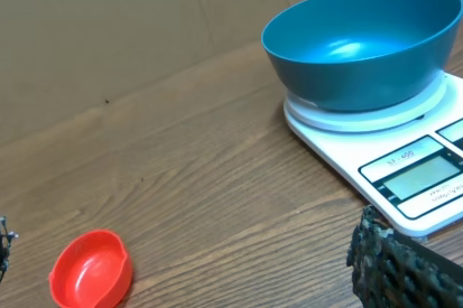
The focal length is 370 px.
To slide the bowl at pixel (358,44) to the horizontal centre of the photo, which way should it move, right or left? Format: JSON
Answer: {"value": "left"}
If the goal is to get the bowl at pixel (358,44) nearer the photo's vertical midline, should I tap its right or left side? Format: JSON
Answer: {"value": "right"}
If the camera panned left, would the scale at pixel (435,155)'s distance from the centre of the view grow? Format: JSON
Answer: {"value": "yes"}
